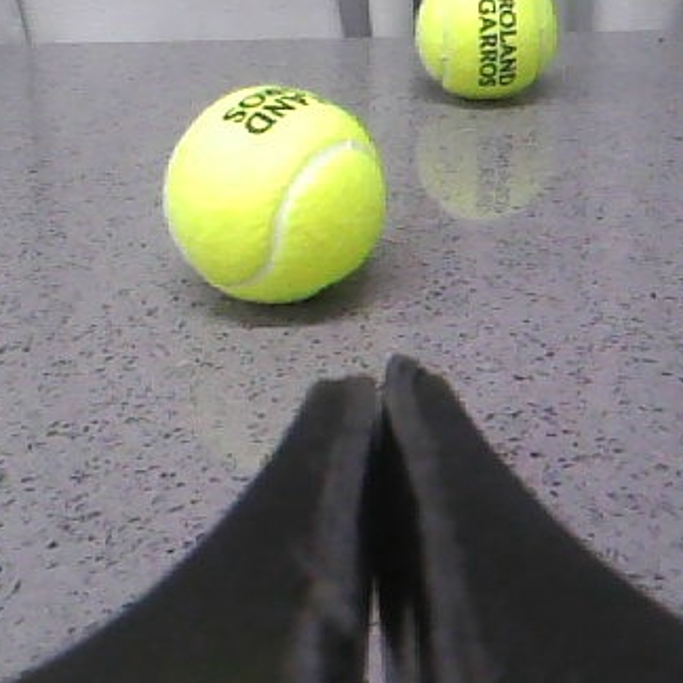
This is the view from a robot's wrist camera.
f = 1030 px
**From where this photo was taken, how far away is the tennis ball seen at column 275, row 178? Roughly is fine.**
It's roughly 29 centimetres from the lens.

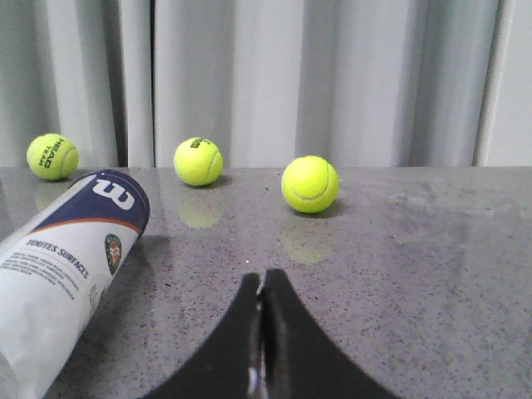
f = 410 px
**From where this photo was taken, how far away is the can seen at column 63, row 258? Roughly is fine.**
It's roughly 24 centimetres from the lens.

